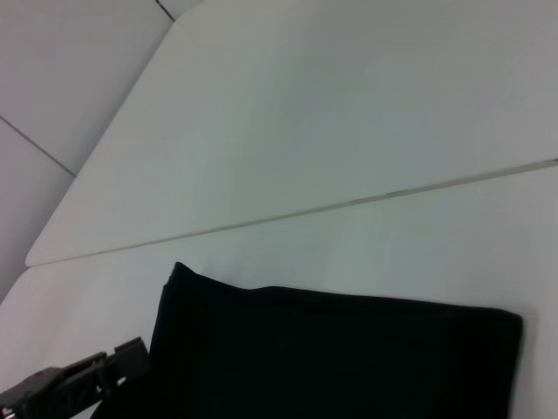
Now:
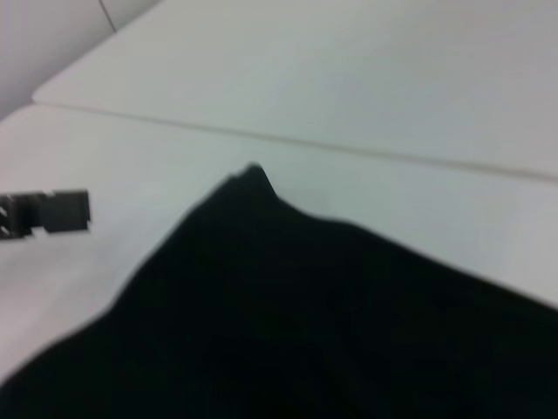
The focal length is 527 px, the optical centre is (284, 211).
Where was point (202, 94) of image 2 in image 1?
[150, 210]
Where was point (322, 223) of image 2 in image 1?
[255, 294]
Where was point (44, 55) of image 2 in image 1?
[23, 223]
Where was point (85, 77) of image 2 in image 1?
[61, 228]
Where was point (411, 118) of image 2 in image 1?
[304, 173]
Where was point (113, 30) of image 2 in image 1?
[73, 176]
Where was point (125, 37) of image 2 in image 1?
[82, 180]
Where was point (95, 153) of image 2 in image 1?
[83, 296]
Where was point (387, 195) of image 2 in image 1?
[298, 250]
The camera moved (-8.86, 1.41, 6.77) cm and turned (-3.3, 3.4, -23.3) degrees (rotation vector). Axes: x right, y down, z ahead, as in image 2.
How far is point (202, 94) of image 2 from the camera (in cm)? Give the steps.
Match in image 1: (150, 210)
Lens distortion: small
Without the rotation = (150, 210) rotated by (3.3, -3.4, 23.3) degrees = (134, 120)
Shift in x = 134 - 202 = -68 px
Pixels from centre = 134 - 284 = -150 px
Depth = (focal length * move right - pixels from centre * move ahead) / shift = (527 * (-8.86) - (-150) * 6.77) / (-68) = (-4669.22 - (-1015.5)) / (-68) = -3653.72 / (-68) = 53.7 cm
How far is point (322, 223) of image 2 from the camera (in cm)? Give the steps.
Match in image 1: (255, 294)
Lens distortion: small
Without the rotation = (255, 294) rotated by (3.3, -3.4, 23.3) degrees = (200, 240)
Shift in x = 200 - 322 = -122 px
Pixels from centre = 200 - 284 = -84 px
Depth = (focal length * move right - pixels from centre * move ahead) / shift = (527 * (-8.86) - (-84) * 6.77) / (-122) = (-4669.22 - (-568.68)) / (-122) = -4100.54 / (-122) = 33.6 cm
